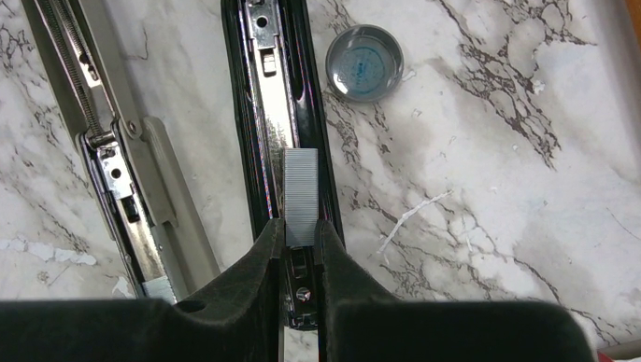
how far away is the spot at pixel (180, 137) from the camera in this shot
18.7 cm.
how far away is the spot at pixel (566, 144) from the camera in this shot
18.6 cm.
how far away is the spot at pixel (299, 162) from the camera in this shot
14.4 cm.
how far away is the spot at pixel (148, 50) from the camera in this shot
18.4 cm.
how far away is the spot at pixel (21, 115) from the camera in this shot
18.7 cm.
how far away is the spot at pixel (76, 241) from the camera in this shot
19.2 cm.
